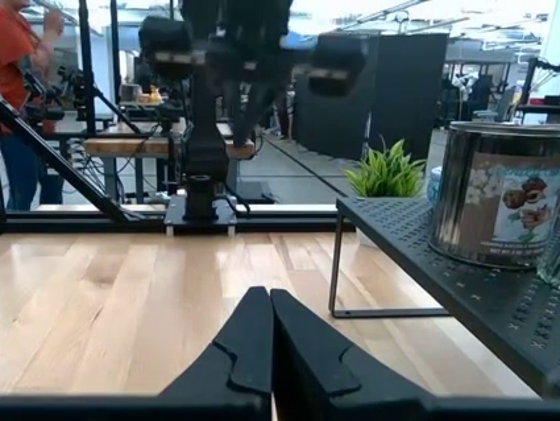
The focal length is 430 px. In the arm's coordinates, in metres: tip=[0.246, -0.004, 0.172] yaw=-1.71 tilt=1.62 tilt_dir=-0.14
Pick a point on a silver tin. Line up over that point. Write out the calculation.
Silver tin: pixel (506, 160)
Where the gripper would land: below the image
Gap right in the image ≈ 0.157 m
Gap up in the image ≈ 0.166 m
Image right, in the arm's axes = (cos(yaw), sin(yaw)) = (cos(-1.71), sin(-1.71)) = (-0.139, -0.990)
Image up, in the arm's axes = (-sin(yaw), cos(yaw)) = (0.990, -0.139)
Move = gap right × image right + gap up × image up = 0.157 × (-0.139, -0.990) + 0.166 × (0.990, -0.139) = (0.143, -0.179) m
New position = tip + move = (0.246, -0.004) + (0.143, -0.179) = (0.389, -0.183) m
Distance to move = √(0.143² + (-0.179)²) = 0.229 m
Already lined up (within 0.02 m)? 0.229 ≥ 0.02, so no
